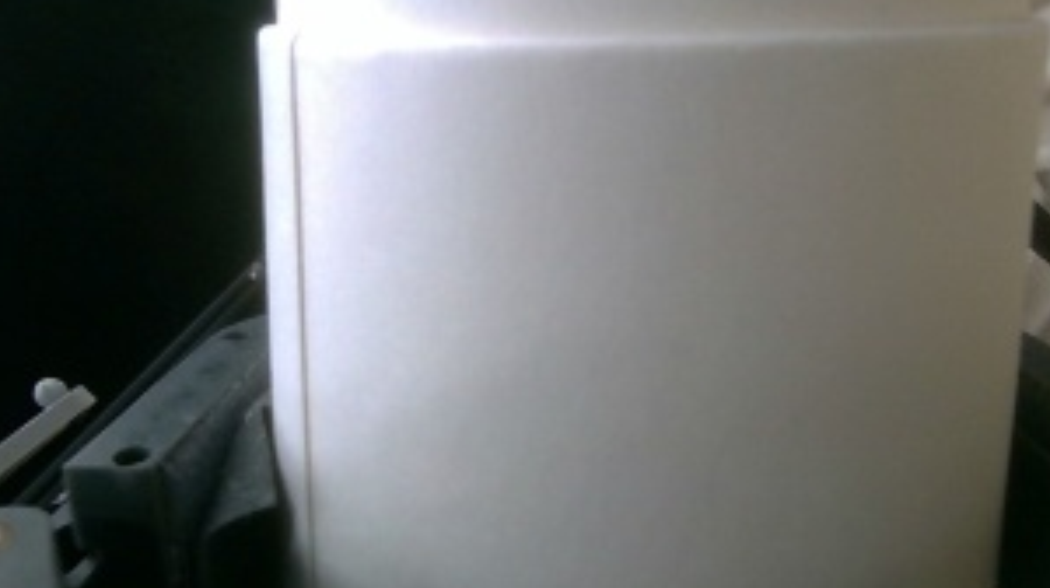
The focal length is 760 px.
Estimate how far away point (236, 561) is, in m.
0.065
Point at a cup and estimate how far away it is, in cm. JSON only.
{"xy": [642, 313], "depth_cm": 5.5}
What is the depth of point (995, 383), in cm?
6.6
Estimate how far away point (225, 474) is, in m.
0.068
